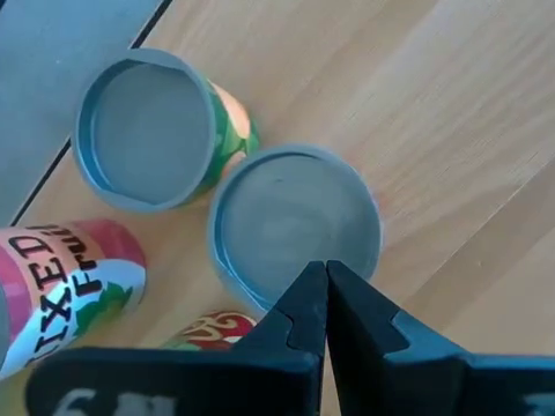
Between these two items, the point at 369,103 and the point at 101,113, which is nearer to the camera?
the point at 101,113

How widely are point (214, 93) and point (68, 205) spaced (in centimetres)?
13.5

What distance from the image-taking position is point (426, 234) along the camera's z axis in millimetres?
179

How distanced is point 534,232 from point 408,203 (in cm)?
8.6

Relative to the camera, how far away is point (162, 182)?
15.4 cm

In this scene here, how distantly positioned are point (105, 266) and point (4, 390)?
0.098 metres

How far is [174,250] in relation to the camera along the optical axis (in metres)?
0.214

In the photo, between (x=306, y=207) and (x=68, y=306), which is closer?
(x=306, y=207)

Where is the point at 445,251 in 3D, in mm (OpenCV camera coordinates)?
(81, 21, 178)

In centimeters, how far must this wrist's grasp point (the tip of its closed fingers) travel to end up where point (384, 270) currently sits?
8.7

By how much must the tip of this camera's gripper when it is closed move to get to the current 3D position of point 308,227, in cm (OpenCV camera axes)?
(-0.3, -1.4, 1.5)

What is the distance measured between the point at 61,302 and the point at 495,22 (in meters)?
0.227

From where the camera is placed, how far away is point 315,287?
0.278 feet

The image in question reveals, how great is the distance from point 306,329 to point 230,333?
0.124 meters

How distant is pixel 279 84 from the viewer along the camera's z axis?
193 millimetres

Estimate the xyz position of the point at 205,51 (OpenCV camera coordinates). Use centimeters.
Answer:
(-3.9, -8.4, 20.2)

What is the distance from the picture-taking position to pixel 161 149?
15.4cm

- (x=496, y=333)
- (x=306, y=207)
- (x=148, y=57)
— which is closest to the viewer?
(x=306, y=207)

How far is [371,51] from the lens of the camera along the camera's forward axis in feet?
0.591

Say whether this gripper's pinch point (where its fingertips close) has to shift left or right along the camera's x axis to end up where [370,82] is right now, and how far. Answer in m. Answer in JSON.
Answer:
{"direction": "right", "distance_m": 0.032}

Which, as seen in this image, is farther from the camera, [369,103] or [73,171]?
[73,171]

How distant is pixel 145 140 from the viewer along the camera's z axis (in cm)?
15.6

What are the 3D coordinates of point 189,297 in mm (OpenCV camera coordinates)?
(-50, 51, 214)

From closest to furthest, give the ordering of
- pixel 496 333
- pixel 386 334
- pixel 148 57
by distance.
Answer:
pixel 386 334
pixel 148 57
pixel 496 333

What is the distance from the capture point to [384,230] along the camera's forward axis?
0.602 feet

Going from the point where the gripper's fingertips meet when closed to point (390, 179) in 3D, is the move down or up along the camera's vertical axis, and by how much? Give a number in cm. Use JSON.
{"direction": "up", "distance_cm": 3.4}

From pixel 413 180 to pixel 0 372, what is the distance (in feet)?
0.628
